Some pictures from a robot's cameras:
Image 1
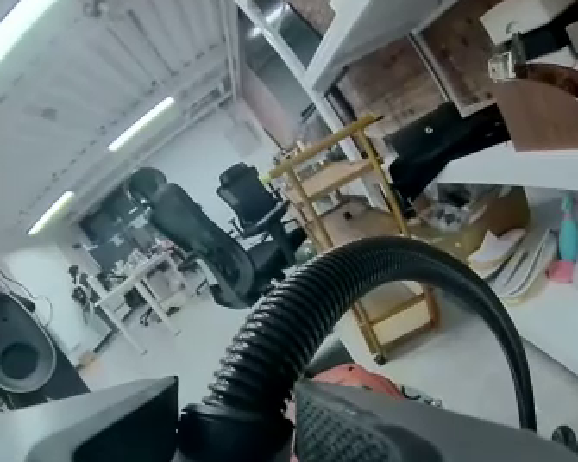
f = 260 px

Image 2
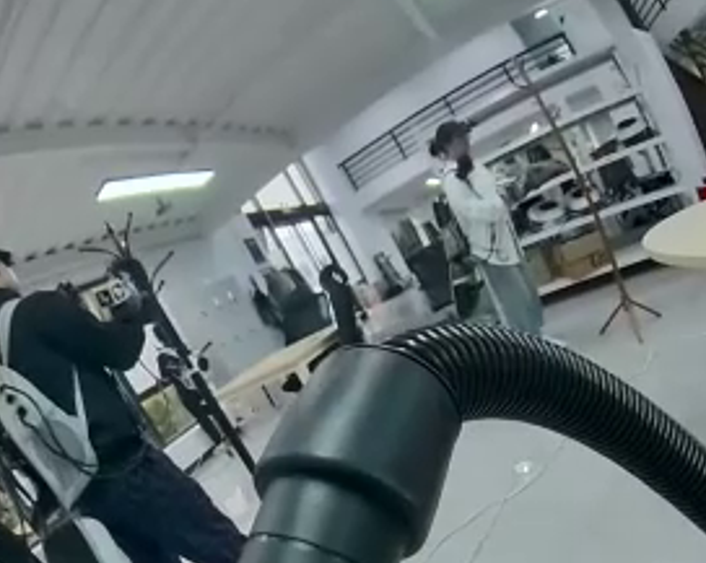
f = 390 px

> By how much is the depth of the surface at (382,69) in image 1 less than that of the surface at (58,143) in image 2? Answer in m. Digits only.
0.81
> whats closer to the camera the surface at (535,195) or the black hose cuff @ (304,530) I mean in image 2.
black hose cuff @ (304,530)
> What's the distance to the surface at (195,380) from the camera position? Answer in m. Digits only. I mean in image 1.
1.47
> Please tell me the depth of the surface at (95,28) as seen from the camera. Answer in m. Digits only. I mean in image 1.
1.56
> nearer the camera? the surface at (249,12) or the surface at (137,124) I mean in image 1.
surface at (249,12)
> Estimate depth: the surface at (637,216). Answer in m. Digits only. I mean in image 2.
3.83
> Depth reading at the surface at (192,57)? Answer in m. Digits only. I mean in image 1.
3.43
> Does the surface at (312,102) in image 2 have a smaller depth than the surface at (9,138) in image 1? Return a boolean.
False
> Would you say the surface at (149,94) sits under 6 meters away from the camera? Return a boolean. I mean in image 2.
True
